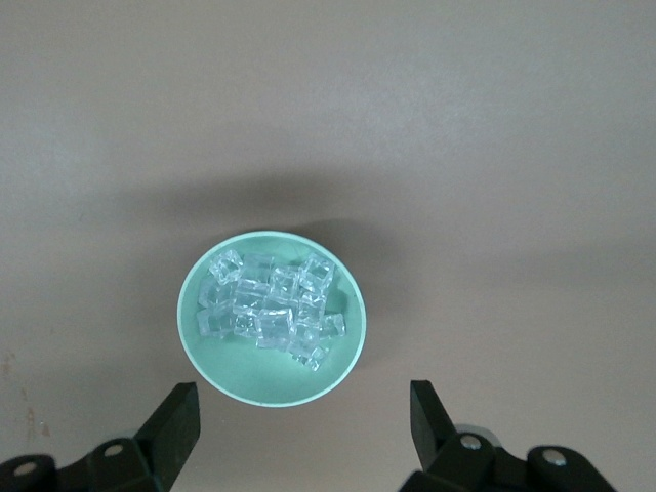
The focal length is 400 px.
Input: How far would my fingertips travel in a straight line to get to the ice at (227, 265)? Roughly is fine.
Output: About 15 centimeters straight-line.
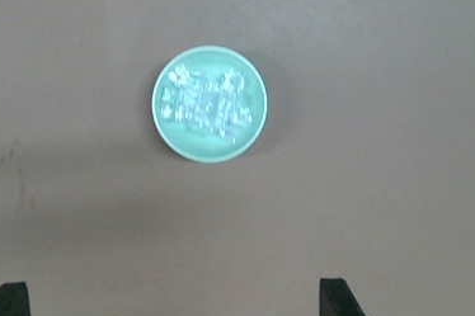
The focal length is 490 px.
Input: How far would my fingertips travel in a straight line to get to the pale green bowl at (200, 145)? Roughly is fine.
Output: About 44 centimeters straight-line.
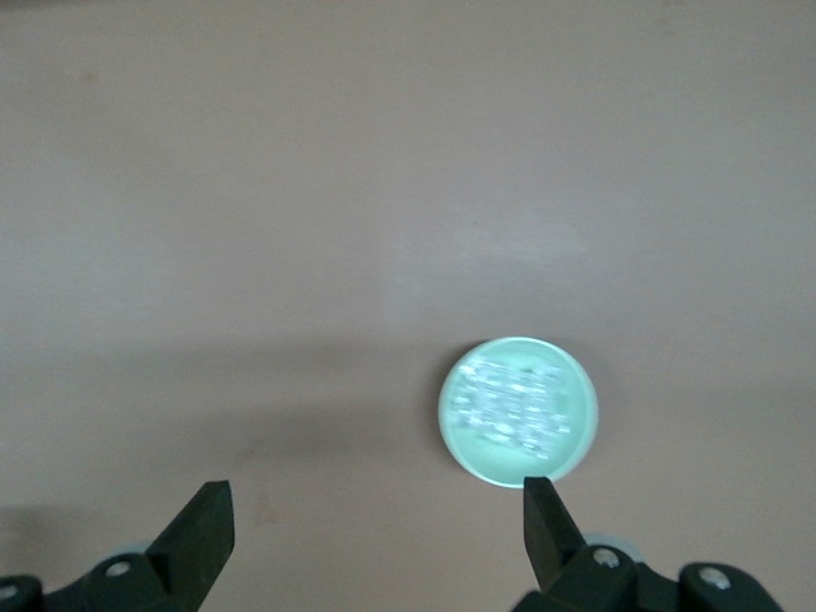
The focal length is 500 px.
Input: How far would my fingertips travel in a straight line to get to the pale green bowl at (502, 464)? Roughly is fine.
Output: About 32 centimeters straight-line.
